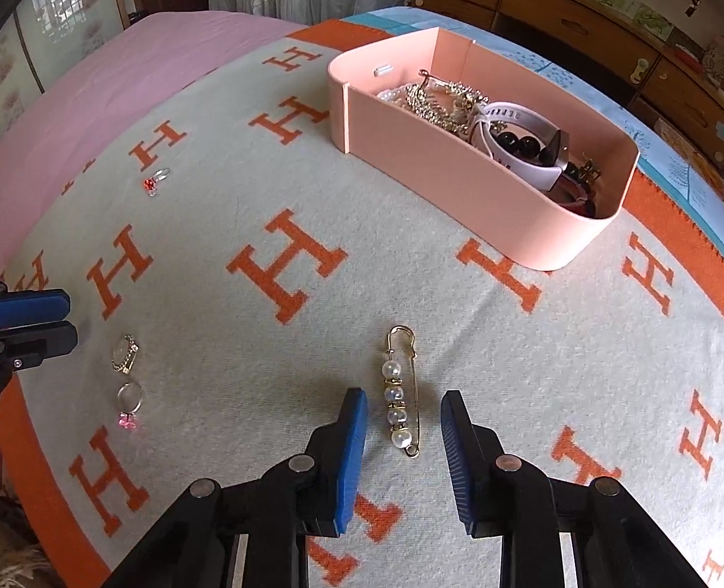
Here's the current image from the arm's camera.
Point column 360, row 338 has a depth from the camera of 14.0 centimetres.
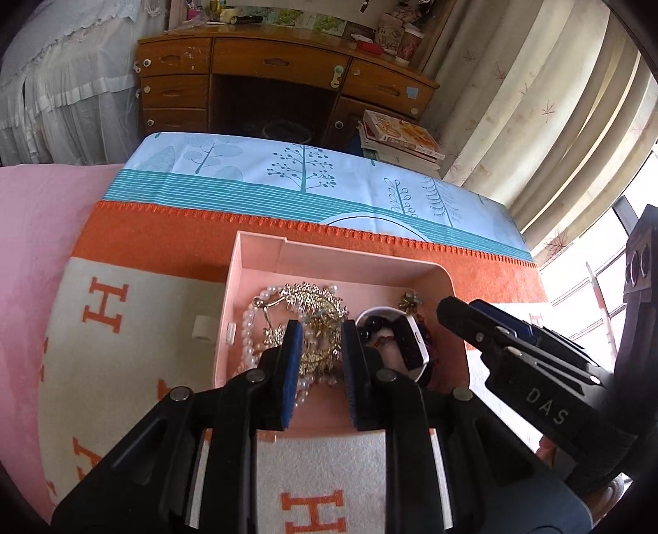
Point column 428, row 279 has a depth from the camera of 21.8 centimetres.
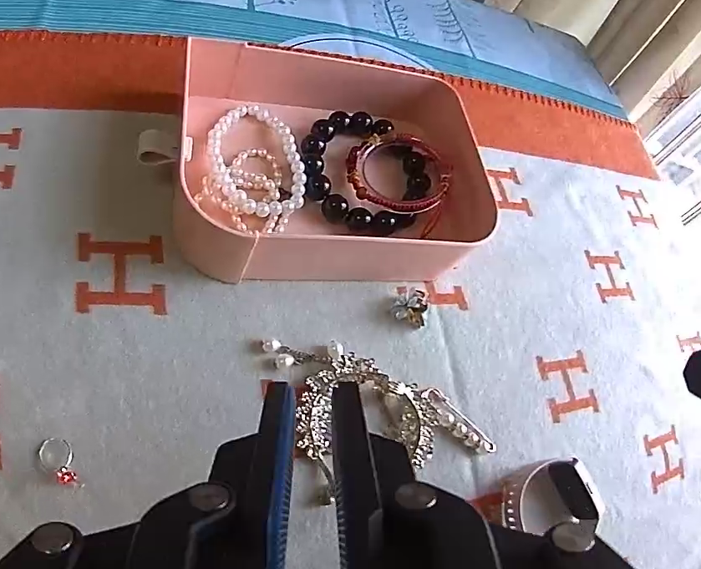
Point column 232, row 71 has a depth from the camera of 29.0 centimetres.
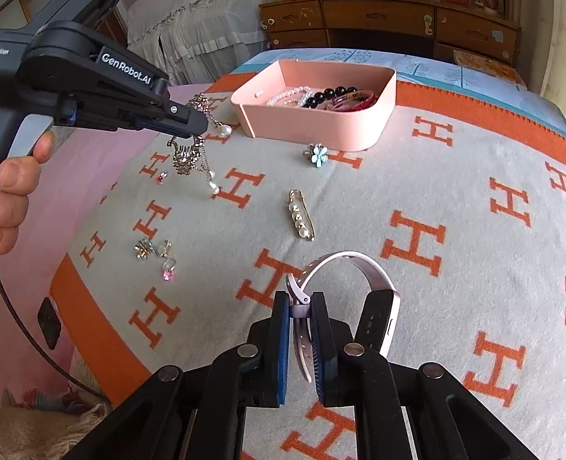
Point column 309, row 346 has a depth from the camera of 11.5 centimetres.
